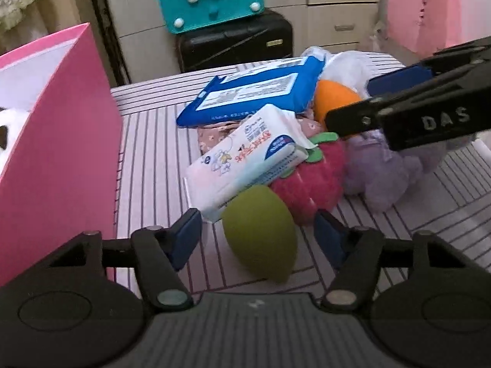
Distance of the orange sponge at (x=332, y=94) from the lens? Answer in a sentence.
That's 213 millimeters.
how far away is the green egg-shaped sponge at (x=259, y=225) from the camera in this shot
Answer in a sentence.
The depth is 151 millimeters.
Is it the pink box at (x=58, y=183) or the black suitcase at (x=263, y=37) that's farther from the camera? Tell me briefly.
The black suitcase, by depth.
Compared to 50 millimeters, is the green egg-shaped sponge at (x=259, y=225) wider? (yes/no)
no
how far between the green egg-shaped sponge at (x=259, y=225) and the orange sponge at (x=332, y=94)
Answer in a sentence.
The distance is about 118 millimeters.
